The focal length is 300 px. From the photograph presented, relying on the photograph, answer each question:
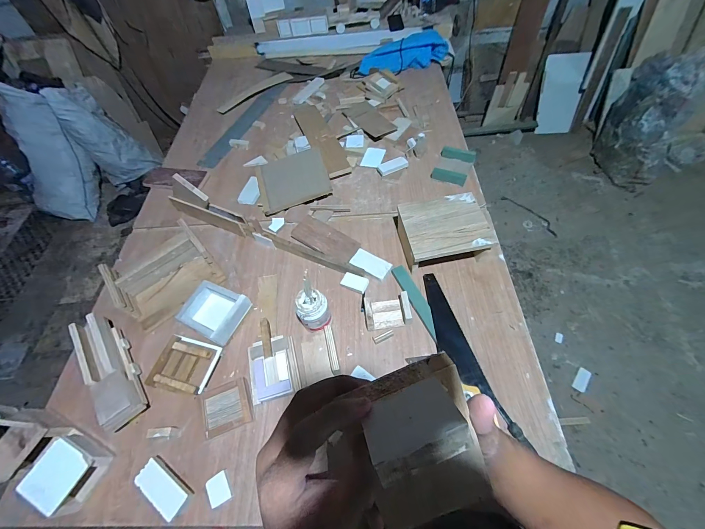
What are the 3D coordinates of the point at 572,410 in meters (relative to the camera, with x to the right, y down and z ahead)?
(0.930, 0.616, 1.274)

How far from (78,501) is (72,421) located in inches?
7.28

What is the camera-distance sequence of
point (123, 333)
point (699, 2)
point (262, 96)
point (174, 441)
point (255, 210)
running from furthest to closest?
point (699, 2), point (262, 96), point (255, 210), point (123, 333), point (174, 441)

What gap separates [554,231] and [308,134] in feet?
4.986

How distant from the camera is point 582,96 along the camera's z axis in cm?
201.4

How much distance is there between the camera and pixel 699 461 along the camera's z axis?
1.178 meters

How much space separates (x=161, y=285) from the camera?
894 mm

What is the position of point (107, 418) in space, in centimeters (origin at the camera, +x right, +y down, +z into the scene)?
(-53.7, 33.7, 66.0)

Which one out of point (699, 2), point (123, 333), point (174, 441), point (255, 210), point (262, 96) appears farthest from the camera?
point (699, 2)

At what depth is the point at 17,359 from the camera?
1.560m

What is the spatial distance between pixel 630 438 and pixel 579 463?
0.251 m

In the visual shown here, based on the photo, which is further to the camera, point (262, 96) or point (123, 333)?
point (262, 96)

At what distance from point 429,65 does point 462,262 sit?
107.6 cm

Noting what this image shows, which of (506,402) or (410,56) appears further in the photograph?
(410,56)

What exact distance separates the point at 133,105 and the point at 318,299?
2.480 meters

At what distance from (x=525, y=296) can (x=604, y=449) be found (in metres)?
0.683

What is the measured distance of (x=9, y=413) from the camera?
604 millimetres

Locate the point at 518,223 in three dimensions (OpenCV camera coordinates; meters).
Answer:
(1.003, -0.249, 1.815)

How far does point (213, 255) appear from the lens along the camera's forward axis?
37.50 inches

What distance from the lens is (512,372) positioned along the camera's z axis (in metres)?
0.713

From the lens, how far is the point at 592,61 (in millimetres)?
1889

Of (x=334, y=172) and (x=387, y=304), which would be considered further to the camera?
(x=334, y=172)

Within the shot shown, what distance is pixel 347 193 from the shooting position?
1.046 m
